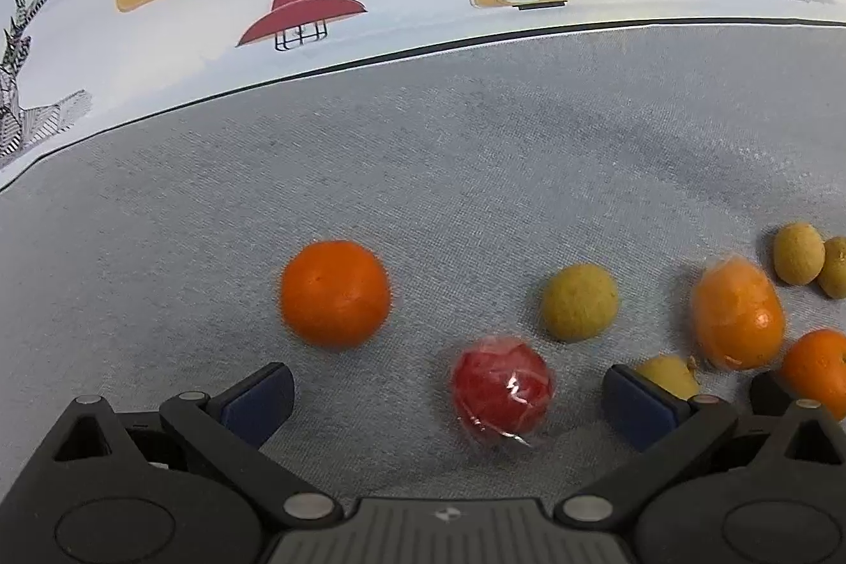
To bring the big orange located at (336, 294) toward the round yellow fruit located at (580, 301), should the gripper drag it rightward in the image?
[a] yes
[b] no

[a] yes

Suppose the big orange located at (336, 294) is to be moved into the round yellow fruit located at (580, 301)'s column of the photo. Is the needed shift toward the left?
[a] yes
[b] no

[b] no

